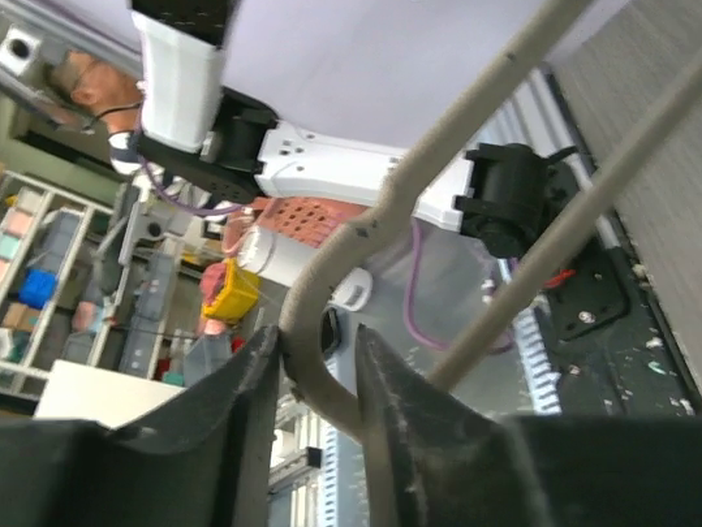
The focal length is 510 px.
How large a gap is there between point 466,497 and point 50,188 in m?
4.596

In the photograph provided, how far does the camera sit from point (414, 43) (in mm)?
689

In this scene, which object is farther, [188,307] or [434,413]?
[188,307]

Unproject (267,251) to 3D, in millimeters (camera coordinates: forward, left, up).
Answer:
(730, 120, 16)

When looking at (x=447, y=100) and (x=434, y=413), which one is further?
(x=447, y=100)

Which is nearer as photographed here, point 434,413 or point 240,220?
point 434,413

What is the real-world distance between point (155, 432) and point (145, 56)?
1.134 ft

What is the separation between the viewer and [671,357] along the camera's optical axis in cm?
41.6

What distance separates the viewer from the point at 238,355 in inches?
4.51

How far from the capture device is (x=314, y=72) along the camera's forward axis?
71.7cm

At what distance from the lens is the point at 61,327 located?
3554 mm

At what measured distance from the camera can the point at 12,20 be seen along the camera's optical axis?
618mm

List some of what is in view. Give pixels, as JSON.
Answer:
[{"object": "hanger", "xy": [436, 154]}]

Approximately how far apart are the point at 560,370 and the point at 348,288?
38.0 cm

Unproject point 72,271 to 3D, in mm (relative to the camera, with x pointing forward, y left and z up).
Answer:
(3812, 2146, -60)

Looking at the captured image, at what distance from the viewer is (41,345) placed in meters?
3.396

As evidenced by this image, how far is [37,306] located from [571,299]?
12.643ft

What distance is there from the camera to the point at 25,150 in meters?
3.967
